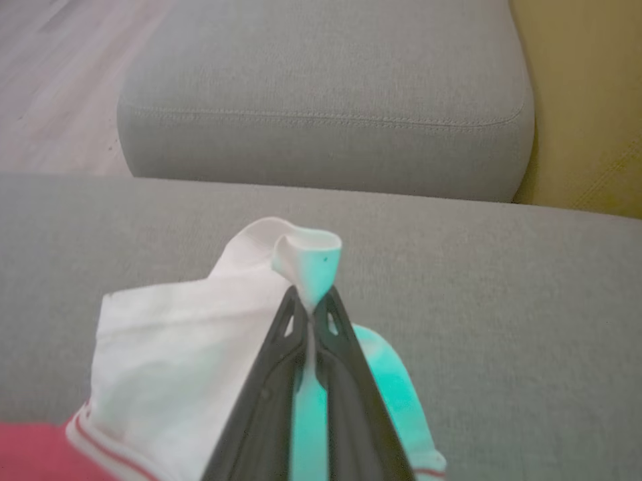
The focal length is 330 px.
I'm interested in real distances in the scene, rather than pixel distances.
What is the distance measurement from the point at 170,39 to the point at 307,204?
16.44 inches

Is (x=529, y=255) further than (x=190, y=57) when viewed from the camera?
No

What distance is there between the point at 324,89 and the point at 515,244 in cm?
28.7

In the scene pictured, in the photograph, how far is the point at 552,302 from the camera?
0.222 m

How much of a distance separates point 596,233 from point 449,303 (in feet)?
0.459

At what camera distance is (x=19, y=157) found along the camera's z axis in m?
0.968

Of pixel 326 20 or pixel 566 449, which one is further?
pixel 326 20

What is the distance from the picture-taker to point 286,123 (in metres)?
0.414

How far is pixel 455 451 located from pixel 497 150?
0.348 m

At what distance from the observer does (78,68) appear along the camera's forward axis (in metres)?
1.230

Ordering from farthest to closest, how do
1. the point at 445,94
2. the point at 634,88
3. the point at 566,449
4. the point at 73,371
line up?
1. the point at 445,94
2. the point at 634,88
3. the point at 73,371
4. the point at 566,449

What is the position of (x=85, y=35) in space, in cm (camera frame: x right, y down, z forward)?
(-99.6, -87.4, 138.9)

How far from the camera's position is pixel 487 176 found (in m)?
0.418

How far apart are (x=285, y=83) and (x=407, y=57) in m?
0.156

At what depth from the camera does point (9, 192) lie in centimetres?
32.5

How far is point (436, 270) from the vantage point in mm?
239

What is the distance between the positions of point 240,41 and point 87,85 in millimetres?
1025

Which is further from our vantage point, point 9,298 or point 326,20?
point 326,20

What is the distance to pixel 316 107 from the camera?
1.348 ft

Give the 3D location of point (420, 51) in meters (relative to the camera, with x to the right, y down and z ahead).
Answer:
(0.126, -0.238, 0.439)

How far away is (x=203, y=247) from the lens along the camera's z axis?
26.1cm

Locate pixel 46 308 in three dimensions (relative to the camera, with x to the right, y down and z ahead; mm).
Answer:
(-207, 51, 233)

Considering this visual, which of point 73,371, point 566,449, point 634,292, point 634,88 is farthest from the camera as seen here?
point 634,88
